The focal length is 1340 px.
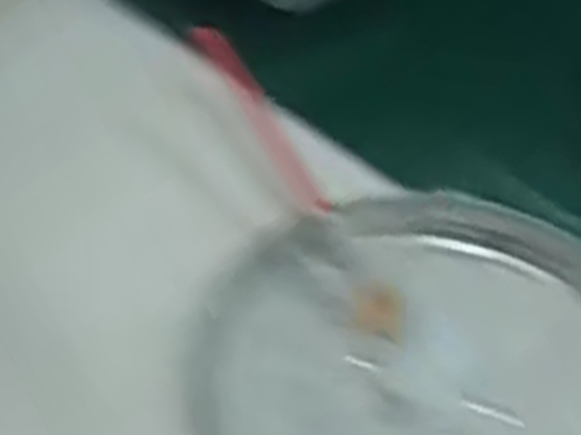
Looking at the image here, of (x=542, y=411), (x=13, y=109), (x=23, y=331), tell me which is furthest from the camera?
(x=23, y=331)

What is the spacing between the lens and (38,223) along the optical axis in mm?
510

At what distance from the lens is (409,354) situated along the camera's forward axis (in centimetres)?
38.3

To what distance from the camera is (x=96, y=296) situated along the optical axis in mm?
536

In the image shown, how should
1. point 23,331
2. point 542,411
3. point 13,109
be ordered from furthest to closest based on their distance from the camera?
point 23,331
point 13,109
point 542,411

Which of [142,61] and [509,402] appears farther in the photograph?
[142,61]

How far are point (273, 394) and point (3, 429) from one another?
0.21 m

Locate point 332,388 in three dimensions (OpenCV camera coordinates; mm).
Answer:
(12, 48, 379)

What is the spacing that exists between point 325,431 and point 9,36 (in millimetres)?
186

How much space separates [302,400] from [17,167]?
0.557ft

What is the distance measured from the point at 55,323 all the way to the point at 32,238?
0.04 meters

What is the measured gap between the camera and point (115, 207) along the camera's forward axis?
0.51 metres

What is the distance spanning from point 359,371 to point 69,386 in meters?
0.20

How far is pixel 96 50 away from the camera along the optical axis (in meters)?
0.47

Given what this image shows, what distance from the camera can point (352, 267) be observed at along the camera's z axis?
0.40 metres

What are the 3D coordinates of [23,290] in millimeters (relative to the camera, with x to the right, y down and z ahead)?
(-106, 29, 525)

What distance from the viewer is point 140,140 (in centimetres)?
49.6

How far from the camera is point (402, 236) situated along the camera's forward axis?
41.1 cm

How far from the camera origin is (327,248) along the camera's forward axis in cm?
40.3

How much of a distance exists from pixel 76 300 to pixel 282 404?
0.588ft

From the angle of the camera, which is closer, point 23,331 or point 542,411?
point 542,411

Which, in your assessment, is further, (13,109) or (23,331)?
(23,331)

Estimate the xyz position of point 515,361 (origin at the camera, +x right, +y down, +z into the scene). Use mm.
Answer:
(64, 41, 387)
